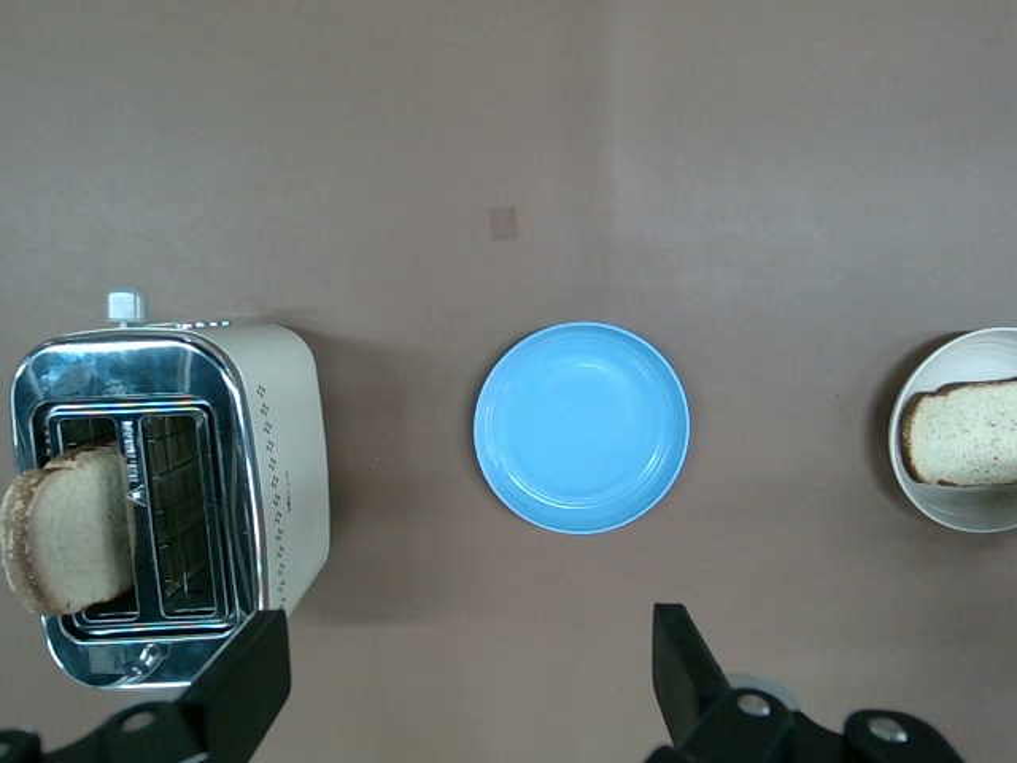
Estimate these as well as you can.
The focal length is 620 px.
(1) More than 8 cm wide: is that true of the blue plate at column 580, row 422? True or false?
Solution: true
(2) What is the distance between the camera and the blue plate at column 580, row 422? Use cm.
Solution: 58.3 cm.
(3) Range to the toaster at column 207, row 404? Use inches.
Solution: The toaster at column 207, row 404 sits about 15.6 in away.
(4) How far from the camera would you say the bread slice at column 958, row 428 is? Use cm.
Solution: About 58.0 cm from the camera.
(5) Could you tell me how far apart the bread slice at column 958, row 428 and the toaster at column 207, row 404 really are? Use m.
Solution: It comes to 0.649 m.
